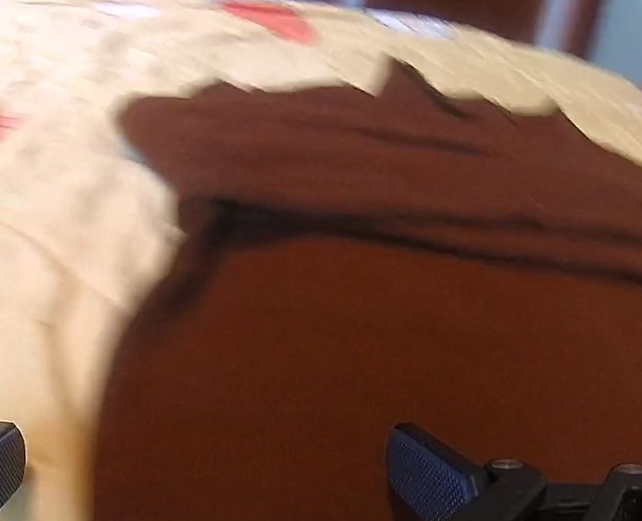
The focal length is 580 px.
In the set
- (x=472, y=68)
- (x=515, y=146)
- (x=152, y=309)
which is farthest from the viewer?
(x=472, y=68)

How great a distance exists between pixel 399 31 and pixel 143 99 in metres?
0.414

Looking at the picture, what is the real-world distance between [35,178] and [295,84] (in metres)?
0.214

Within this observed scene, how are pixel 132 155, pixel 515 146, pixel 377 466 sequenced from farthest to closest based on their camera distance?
pixel 515 146
pixel 132 155
pixel 377 466

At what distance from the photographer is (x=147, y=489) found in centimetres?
14.1

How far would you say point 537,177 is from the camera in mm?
336

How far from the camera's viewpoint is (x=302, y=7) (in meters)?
0.634

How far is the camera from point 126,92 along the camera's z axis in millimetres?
343

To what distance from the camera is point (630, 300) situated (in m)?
0.268

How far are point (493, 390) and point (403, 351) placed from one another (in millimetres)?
36

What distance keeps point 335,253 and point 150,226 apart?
0.079 meters

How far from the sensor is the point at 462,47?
0.616 metres

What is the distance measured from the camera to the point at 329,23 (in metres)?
0.592

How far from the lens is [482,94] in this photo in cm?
49.2

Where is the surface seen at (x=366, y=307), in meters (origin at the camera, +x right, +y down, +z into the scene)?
(0.018, 0.017, 0.220)

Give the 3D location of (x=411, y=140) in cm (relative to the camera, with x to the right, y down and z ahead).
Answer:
(5.6, -7.1, 34.0)

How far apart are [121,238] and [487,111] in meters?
0.312

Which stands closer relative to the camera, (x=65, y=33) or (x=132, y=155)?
(x=132, y=155)

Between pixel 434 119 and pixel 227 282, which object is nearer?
pixel 227 282

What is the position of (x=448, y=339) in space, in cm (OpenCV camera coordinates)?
(4.9, 2.9, 21.6)

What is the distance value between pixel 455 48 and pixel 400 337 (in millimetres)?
491

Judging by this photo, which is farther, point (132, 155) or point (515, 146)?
point (515, 146)

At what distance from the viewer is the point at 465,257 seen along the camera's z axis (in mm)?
262
